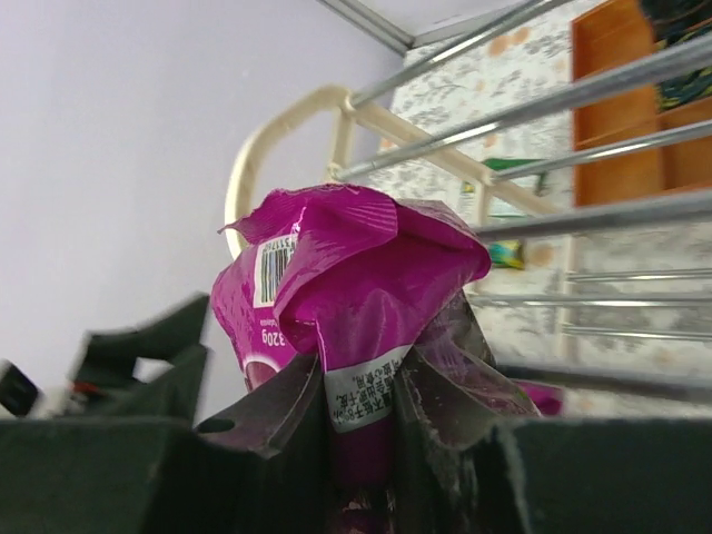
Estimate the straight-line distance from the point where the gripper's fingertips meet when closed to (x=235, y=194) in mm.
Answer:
176

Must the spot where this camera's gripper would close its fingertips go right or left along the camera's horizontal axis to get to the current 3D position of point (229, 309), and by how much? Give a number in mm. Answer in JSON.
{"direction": "left", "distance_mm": 47}

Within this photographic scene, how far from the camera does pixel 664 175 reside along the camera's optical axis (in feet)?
1.574

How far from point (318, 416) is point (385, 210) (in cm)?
5.7

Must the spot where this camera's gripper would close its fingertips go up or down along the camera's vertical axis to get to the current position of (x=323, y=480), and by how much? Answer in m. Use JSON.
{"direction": "down", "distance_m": 0.022}

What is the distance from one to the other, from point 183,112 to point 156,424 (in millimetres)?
823

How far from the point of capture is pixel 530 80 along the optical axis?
2.219ft

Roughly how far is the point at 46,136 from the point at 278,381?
74.5cm

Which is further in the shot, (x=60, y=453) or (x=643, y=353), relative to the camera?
(x=643, y=353)

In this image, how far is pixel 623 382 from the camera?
0.484 m

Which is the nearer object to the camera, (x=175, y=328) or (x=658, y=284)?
(x=175, y=328)

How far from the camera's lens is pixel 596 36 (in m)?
0.583

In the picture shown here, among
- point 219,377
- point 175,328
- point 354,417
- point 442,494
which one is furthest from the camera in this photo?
point 219,377

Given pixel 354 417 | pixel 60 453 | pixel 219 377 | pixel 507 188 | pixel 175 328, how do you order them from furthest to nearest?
pixel 219 377 > pixel 507 188 > pixel 175 328 > pixel 354 417 > pixel 60 453

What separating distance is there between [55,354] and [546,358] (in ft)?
2.303

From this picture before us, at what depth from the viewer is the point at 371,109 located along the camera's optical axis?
356mm

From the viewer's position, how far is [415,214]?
0.127m

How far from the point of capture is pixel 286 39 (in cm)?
84.4

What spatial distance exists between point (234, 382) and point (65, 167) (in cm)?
45.6

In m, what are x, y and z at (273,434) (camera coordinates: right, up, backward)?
(-0.012, -0.023, -0.067)

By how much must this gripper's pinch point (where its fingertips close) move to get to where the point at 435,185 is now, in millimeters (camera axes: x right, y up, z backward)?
(128, 152, -632)

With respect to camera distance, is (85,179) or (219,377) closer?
(85,179)

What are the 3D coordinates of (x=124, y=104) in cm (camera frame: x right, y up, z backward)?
(-34.7, 24.4, -72.3)

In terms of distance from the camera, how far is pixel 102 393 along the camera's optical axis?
392 millimetres

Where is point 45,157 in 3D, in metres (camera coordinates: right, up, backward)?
(-0.439, 0.155, -0.680)

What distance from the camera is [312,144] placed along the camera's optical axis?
35.70 inches

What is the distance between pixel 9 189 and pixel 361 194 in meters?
0.722
